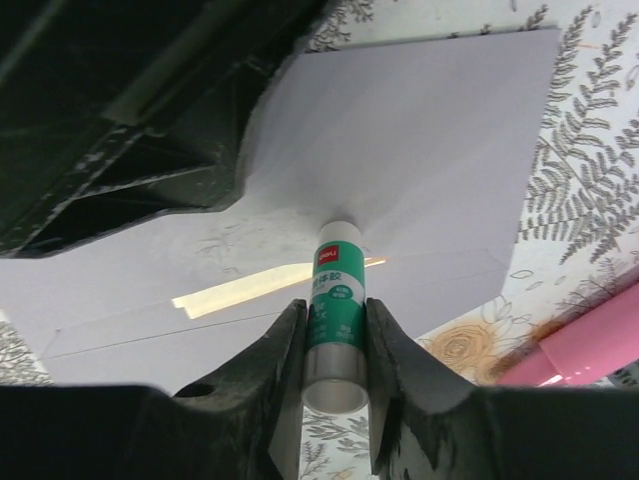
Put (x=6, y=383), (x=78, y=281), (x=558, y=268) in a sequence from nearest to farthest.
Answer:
(x=78, y=281)
(x=6, y=383)
(x=558, y=268)

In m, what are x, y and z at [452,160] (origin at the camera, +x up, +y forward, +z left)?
(0.032, 0.172, -0.054)

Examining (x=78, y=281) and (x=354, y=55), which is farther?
(x=78, y=281)

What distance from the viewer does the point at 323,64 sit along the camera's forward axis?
0.470 feet

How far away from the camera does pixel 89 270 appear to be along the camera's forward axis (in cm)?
17.2

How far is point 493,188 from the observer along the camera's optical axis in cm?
18.3

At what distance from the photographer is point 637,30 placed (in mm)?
154

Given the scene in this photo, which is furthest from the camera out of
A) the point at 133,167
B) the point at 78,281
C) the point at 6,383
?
the point at 6,383

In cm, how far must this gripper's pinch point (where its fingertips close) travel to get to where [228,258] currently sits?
5.4

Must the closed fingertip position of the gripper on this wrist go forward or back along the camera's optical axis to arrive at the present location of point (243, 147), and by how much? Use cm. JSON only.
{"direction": "back", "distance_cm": 3.5}

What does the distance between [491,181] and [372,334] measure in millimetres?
112

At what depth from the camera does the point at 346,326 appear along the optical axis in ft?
0.419

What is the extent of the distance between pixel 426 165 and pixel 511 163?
3.8 centimetres

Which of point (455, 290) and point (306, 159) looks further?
point (455, 290)

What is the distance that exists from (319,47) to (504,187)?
0.100 meters

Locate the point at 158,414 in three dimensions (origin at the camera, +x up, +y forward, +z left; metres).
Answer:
(-0.013, 0.033, 0.012)

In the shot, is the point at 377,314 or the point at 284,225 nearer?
the point at 377,314

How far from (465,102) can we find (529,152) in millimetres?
40

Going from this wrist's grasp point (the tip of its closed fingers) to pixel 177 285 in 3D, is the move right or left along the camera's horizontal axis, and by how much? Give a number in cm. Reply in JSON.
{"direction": "left", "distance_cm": 6.6}

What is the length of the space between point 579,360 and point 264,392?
22.2 centimetres

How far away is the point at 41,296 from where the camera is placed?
175 millimetres

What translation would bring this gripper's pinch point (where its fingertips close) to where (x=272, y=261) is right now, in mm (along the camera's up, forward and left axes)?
(11, 34, 26)

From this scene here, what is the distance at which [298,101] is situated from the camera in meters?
0.148

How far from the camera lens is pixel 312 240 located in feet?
0.594

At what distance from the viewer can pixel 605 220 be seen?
0.205m

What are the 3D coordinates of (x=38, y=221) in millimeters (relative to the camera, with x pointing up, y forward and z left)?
(3, 77, 49)

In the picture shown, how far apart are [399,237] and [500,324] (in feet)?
0.307
